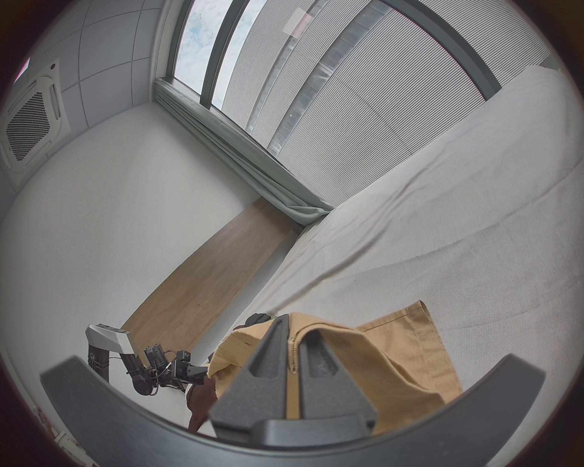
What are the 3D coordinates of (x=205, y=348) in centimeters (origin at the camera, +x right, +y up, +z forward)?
(-49.8, -66.9, 72.2)

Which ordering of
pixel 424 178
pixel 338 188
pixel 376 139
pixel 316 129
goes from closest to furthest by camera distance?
pixel 424 178, pixel 376 139, pixel 316 129, pixel 338 188

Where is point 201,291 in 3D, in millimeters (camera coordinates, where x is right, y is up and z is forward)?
(-541, -345, 844)

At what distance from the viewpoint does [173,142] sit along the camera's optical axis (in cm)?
114.3

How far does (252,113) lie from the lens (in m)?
1.044

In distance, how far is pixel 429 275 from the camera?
19.7 centimetres

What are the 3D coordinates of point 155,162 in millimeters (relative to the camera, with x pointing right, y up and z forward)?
(-1151, 611, 1011)

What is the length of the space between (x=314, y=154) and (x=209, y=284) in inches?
43.72

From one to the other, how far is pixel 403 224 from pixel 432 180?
0.605ft

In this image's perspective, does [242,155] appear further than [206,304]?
Yes

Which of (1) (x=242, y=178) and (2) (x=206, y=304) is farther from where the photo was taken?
(1) (x=242, y=178)

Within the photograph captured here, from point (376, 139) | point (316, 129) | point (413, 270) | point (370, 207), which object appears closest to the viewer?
point (413, 270)

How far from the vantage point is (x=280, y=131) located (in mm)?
1048

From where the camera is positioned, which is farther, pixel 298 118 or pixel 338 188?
pixel 338 188

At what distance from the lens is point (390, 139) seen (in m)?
0.736

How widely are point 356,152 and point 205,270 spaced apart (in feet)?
3.988

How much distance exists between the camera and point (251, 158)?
110.8cm

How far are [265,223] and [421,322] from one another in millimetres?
1163

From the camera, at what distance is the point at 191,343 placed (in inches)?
27.06

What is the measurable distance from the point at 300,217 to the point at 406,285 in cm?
98.1

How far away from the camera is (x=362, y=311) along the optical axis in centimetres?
26.1

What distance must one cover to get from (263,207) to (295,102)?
0.825 meters

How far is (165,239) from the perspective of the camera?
2.900 ft
